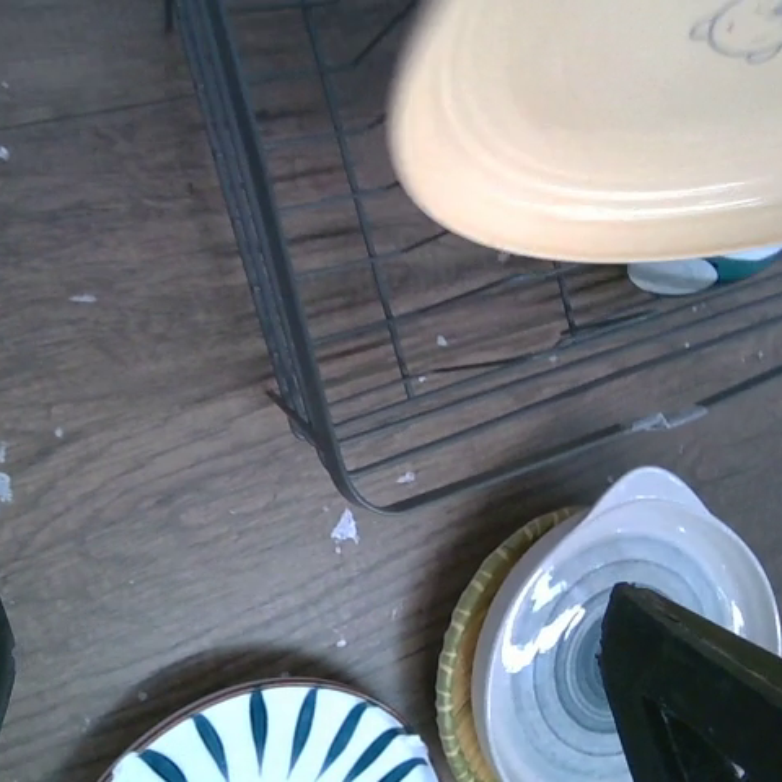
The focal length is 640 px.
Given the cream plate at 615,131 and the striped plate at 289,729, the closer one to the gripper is the cream plate.
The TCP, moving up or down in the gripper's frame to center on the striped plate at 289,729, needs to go 7.9 inches down.
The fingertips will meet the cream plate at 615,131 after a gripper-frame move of 3.4 inches right, 2.5 inches up and 4.6 inches forward.
